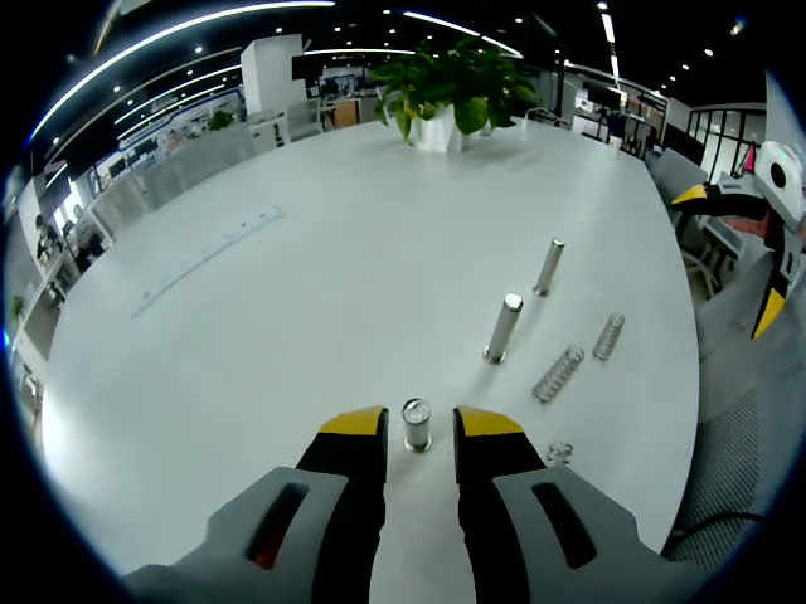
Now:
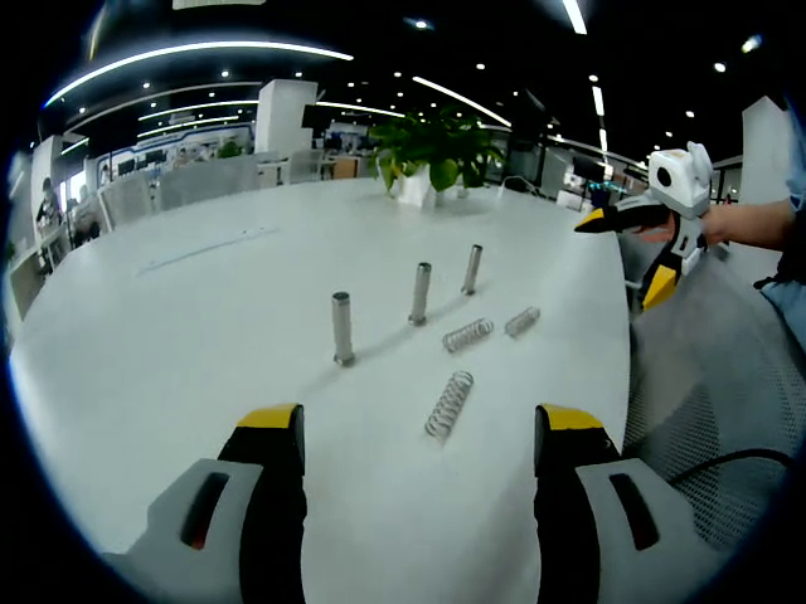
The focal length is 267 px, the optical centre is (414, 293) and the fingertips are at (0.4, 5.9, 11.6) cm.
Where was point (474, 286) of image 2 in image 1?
[548, 285]
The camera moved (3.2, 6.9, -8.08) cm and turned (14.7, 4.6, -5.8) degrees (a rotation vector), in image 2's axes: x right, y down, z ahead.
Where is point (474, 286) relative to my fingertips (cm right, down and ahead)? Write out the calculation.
Same point in image 1: (548, 285)
Lens distortion: small
Corrected for the turn = (548, 285) rotated by (-14.7, -4.6, 5.8) degrees = (522, 366)
Parallax in y = 366 - 286 = 80 px
Pixels from centre = 366 - 293 = 73 px
Depth = (focal length * move down - pixels from centre * move ahead) / parallax = (267 * 6.9 - 73 * (-8.08)) / 80 = (1842.3 - (-589.84)) / 80 = 2432.14 / 80 = 30.4 cm
Right of the camera = (x - centre x) * depth / focal length = (474 - 414) * 30.4 / 267 = 6.8 cm
Down from the camera = (y - centre y) * depth / focal length = (286 - 293) * 30.4 / 267 = -0.8 cm
Offset = (right, down, depth) - fingertips = (6.8, -0.8, 30.4) - (0.4, 5.9, 11.6) = (6.4, -6.7, 18.8) cm
Between the fingers? no
